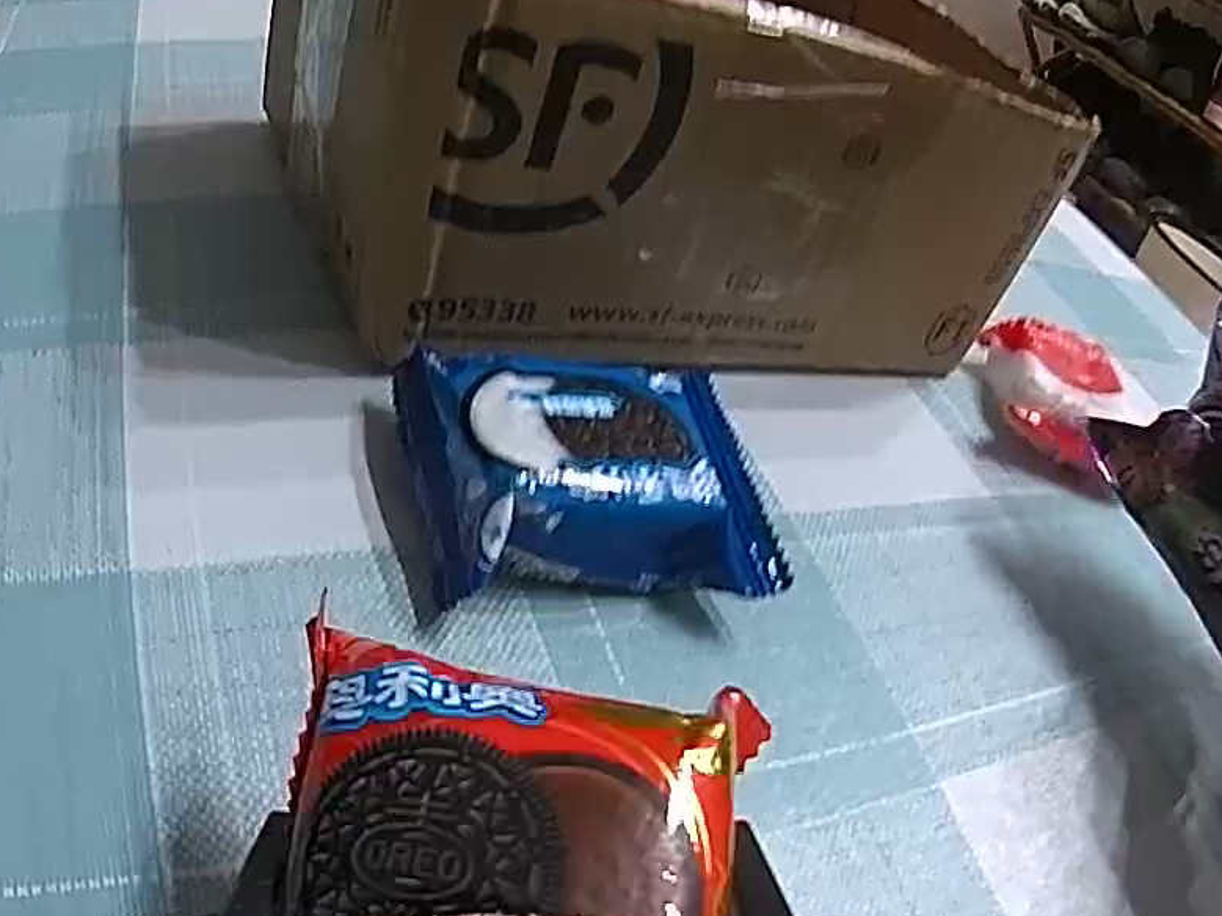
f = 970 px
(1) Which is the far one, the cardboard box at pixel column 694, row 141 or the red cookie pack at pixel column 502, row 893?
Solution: The cardboard box sits farther back.
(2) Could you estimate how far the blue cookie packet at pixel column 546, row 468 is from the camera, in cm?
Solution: Looks like 18.1 cm.
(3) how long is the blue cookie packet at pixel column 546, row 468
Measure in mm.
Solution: Looks like 72 mm.
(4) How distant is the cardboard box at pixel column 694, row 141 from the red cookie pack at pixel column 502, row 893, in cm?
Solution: Around 17.3 cm, point to point.
